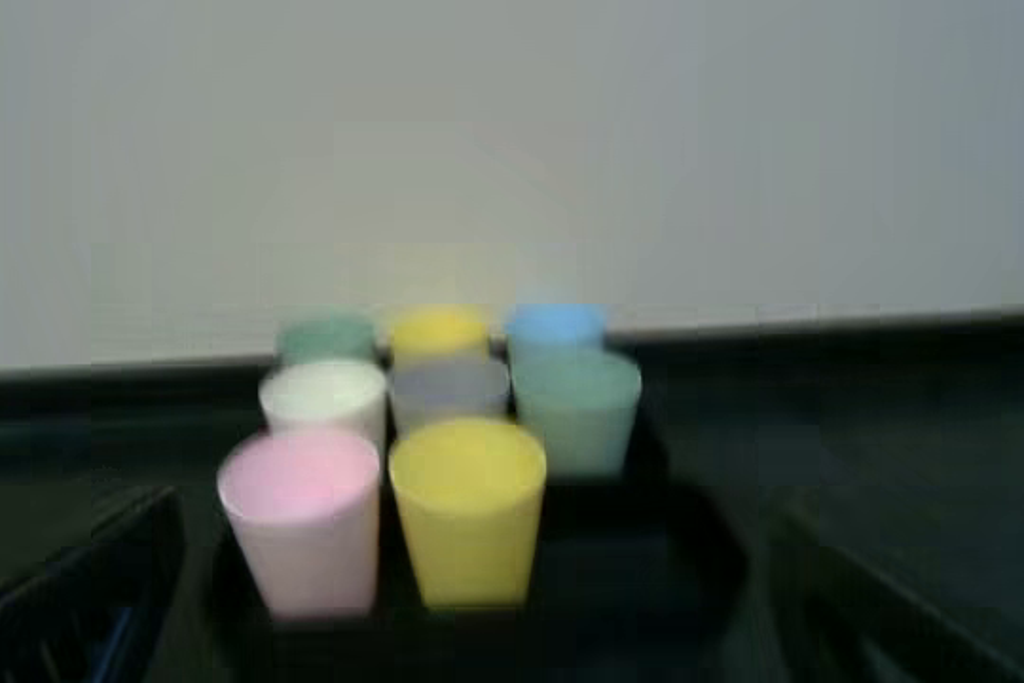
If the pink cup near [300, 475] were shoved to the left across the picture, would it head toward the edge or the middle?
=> the edge
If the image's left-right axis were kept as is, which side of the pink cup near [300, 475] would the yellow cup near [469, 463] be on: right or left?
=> right
